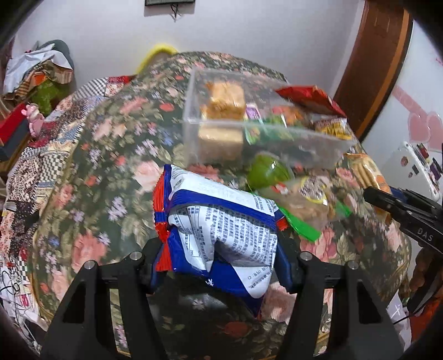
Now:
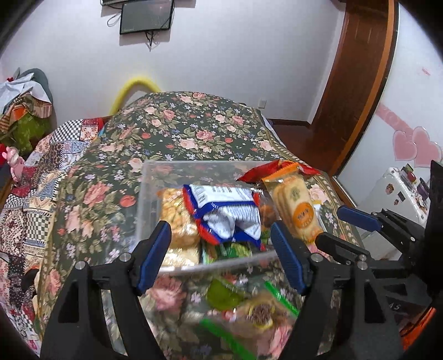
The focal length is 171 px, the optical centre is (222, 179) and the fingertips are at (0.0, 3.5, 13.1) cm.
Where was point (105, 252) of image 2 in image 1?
[138, 141]
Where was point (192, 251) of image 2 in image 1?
[235, 132]
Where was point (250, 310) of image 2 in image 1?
[302, 183]
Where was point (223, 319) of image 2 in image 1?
[275, 191]
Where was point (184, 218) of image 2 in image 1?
[232, 96]
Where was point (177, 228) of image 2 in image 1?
[225, 99]
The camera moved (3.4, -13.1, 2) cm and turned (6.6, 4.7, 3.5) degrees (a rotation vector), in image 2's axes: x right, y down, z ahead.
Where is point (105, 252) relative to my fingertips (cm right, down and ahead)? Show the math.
Match in image 1: (138, 141)
Lens distortion: too large to triangulate
Depth ≈ 19.7 cm
Right of the camera ≈ -17.8 cm
Down from the camera ≈ 11.1 cm
From the fingertips = (right, down, depth) − fingertips = (-17.8, 11.1, 19.7) − (0.0, 3.5, 13.1) = (-17.8, 7.6, 6.6) cm
Is that point where the fingertips would close? no
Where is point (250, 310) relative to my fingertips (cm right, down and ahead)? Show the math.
Match in image 1: (302, 183)
Lens distortion: too large to triangulate
Depth ≈ 14.6 cm
Right of the camera ≈ 3.2 cm
Down from the camera ≈ 14.7 cm
From the fingertips = (right, down, depth) − fingertips = (3.2, 14.7, 14.6) − (0.0, 3.5, 13.1) = (3.2, 11.2, 1.5) cm
Is that point where the fingertips would close? no
